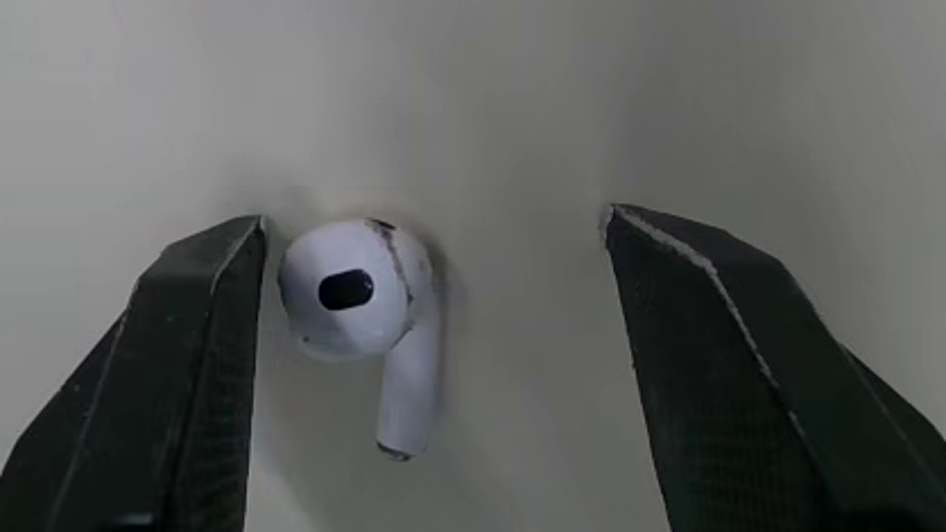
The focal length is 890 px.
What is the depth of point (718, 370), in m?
0.074
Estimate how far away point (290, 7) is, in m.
0.098
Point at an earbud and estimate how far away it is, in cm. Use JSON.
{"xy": [356, 279], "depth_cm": 10.0}
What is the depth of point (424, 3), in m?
0.095
